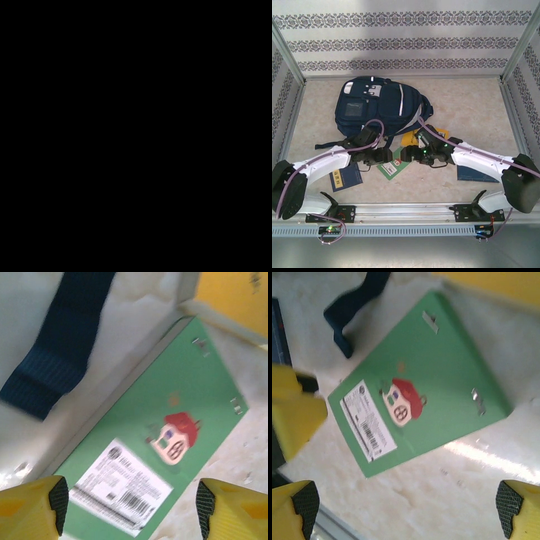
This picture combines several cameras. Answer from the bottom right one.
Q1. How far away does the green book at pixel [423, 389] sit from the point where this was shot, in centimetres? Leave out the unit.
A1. 15.1

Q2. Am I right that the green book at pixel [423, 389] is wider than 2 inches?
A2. yes

